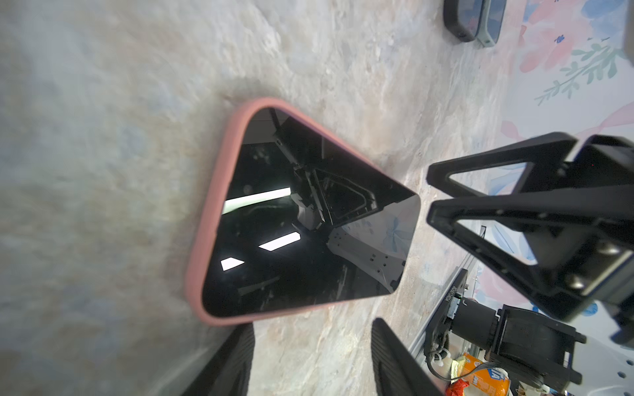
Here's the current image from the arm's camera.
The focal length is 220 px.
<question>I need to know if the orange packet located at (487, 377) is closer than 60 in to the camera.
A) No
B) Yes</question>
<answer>B</answer>
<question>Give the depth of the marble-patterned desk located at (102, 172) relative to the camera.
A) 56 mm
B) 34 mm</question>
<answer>A</answer>
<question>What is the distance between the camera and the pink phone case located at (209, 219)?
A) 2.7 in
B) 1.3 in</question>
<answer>A</answer>
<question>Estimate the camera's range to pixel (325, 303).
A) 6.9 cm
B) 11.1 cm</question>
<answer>B</answer>
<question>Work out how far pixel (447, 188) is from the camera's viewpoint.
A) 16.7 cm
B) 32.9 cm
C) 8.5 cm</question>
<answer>A</answer>
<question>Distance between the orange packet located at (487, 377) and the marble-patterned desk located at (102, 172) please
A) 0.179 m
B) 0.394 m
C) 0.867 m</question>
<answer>C</answer>
